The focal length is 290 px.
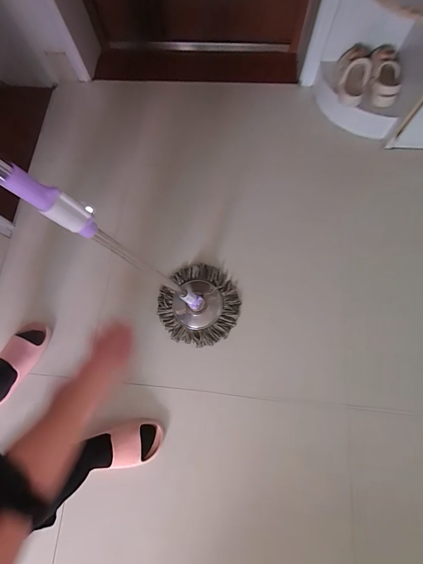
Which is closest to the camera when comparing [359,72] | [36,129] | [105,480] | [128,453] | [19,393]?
[128,453]

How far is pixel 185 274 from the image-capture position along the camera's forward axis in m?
0.983

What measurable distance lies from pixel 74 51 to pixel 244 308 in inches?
49.32

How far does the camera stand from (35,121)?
140.1 centimetres

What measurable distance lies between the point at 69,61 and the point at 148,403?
139.4cm

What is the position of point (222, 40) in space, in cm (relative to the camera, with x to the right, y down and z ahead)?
(5.0, -108.8, 126.8)

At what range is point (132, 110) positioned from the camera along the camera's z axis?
53.25 inches

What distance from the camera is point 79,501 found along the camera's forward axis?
1050 millimetres

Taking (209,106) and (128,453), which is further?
(209,106)

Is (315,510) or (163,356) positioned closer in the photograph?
(163,356)

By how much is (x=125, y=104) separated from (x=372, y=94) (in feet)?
3.434

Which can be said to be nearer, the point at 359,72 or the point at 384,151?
the point at 359,72

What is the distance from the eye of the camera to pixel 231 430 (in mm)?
1314

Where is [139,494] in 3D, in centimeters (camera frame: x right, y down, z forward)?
(-28.1, 83.5, 113.2)

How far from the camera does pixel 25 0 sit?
0.980 m

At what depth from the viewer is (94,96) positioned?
4.259 ft

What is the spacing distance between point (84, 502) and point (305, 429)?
92.8cm

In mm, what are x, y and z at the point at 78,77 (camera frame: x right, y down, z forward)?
(-586, -902, 1240)

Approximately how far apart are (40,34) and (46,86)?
0.225m

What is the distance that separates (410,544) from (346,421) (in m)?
0.434

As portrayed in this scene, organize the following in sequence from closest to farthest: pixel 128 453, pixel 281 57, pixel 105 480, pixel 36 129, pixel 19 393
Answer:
1. pixel 128 453
2. pixel 19 393
3. pixel 105 480
4. pixel 281 57
5. pixel 36 129

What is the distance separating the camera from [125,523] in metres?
1.082

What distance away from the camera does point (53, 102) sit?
52.35 inches
